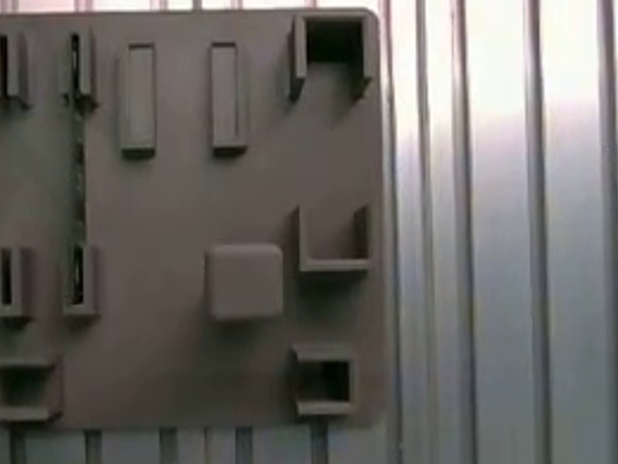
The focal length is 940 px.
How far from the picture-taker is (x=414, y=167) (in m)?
0.511

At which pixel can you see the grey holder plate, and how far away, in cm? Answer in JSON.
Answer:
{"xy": [177, 222], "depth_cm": 48.4}

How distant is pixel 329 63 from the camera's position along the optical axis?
499 mm

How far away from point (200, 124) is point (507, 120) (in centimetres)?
16.4

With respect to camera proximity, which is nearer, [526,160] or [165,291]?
[165,291]

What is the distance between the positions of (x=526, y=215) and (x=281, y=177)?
0.133 meters

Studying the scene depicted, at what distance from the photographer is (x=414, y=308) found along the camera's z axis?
50.4 centimetres

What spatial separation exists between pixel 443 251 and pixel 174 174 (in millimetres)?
147

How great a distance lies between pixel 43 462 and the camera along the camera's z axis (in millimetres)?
477

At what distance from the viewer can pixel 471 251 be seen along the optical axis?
51.0cm

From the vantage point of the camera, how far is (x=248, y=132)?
1.610 ft

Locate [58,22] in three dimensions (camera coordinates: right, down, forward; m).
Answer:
(-0.131, -0.108, 0.490)

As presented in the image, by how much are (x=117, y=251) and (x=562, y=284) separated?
23.6 centimetres

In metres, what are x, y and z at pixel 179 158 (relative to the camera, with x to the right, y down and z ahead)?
(-0.067, -0.037, 0.487)

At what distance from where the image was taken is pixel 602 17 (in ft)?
1.731

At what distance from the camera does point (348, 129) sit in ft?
1.633
